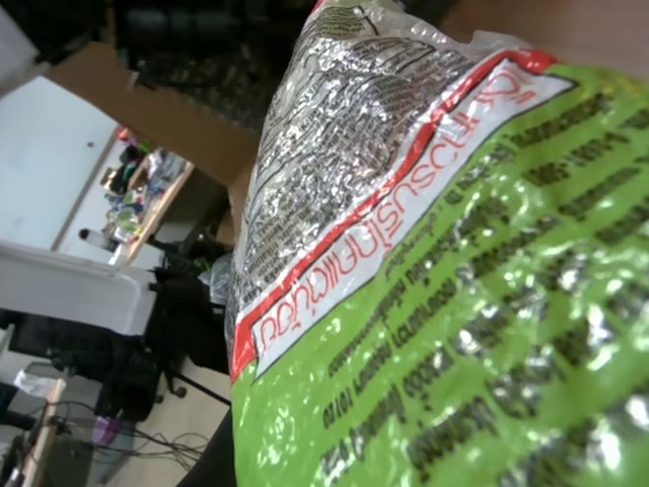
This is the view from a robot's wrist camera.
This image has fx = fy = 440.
whats closer to the camera the surface at (149, 187) or the surface at (41, 56)
=> the surface at (41, 56)
What's the 3D distance the surface at (200, 184) to the surface at (533, 41)? Give it in centimetres.
=> 232.4 cm
Give the depth of the surface at (93, 264) relative to the camera. Give it in centimetres.
=> 40.9 cm
